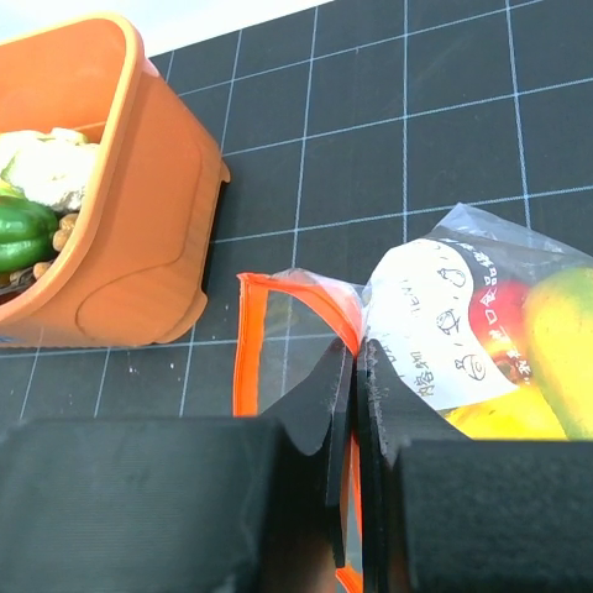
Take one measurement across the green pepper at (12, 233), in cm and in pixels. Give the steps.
Actual size ≈ 7.0 cm
Edge pixels: (12, 197), (12, 271)
Size in the image = 271 − 197 = 74 px
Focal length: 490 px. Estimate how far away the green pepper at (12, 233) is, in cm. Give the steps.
Depth = focal length × actual size ÷ size in the image = 490 × 7.0 ÷ 74 = 46.4 cm
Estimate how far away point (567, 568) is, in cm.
3.0
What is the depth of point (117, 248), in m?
0.359
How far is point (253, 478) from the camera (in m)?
0.034
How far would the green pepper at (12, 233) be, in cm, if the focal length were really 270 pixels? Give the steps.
Depth = focal length × actual size ÷ size in the image = 270 × 7.0 ÷ 74 = 25.5 cm
